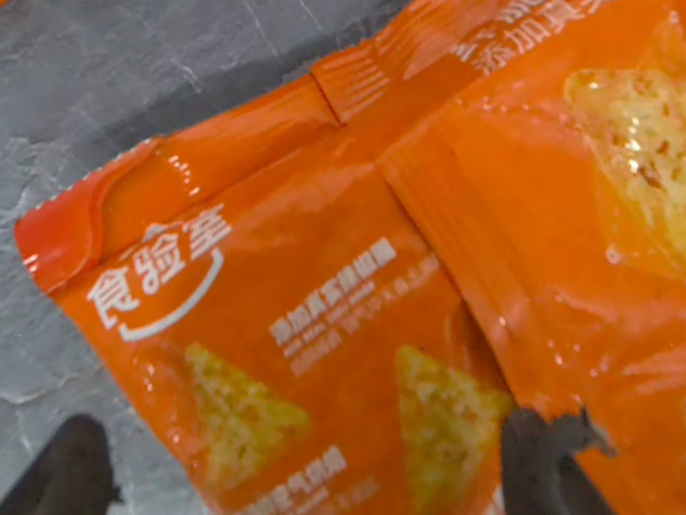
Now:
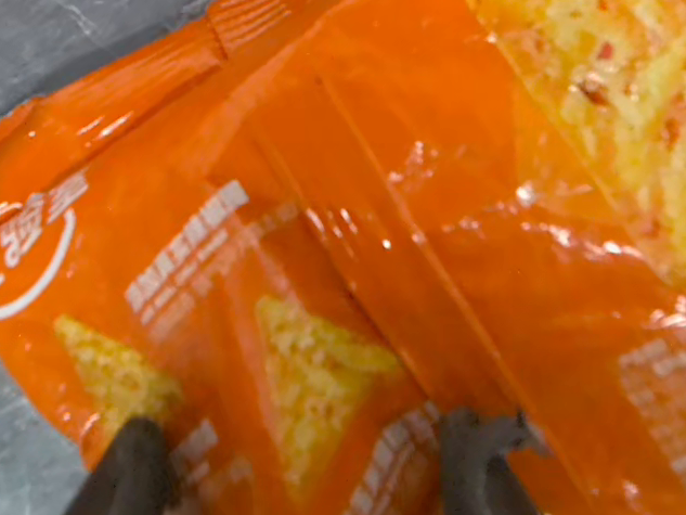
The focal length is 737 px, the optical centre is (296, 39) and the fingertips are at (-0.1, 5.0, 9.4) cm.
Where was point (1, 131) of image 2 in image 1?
[121, 168]
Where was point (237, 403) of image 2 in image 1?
[365, 436]
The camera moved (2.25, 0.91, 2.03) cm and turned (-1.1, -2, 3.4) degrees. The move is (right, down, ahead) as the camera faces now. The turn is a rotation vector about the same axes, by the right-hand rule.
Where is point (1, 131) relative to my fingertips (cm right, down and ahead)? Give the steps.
Match in image 1: (121, 168)
Lens distortion: small
Without the rotation = (121, 168) rotated by (1.1, 2, -3.4) degrees = (156, 162)
Parallax in x = 156 - 1 = 155 px
Pixels from centre = 156 - 296 = -140 px
Depth = (focal length * move right - pixels from centre * move ahead) / parallax = (737 * 2.25 - (-140) * 2.03) / 155 = (1658.25 - (-284.2)) / 155 = 1942.45 / 155 = 12.5 cm
Right of the camera = (x - centre x) * depth / focal length = (1 - 296) * 12.5 / 737 = -5.0 cm
Down from the camera = (y - centre y) * depth / focal length = (131 - 39) * 12.5 / 737 = 1.6 cm
From the fingertips = (right, down, depth) - fingertips = (-5.0, 1.6, 12.5) - (-0.1, 5.0, 9.4) = (-4.9, -3.4, 3.1) cm
If I closed now, would that point be between the fingertips? no
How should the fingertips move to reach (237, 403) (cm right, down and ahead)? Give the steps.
Match in image 1: (365, 436)
Lens distortion: small
Without the rotation = (365, 436) rotated by (1.1, 2, -3.4) degrees = (413, 414)
Parallax in x = 413 - 237 = 176 px
Pixels from centre = 413 - 296 = 117 px
Depth = (focal length * move right - pixels from centre * move ahead) / parallax = (737 * 2.25 - 117 * 2.03) / 176 = (1658.25 - 237.51) / 176 = 1420.74 / 176 = 8.1 cm
Right of the camera ≈ -0.7 cm
Down from the camera ≈ 3.7 cm
From the fingertips = (right, down, depth) - fingertips = (-0.7, 3.7, 8.1) - (-0.1, 5.0, 9.4) = (-0.6, -1.3, -1.3) cm
If I closed now, would that point be between the fingertips? maybe
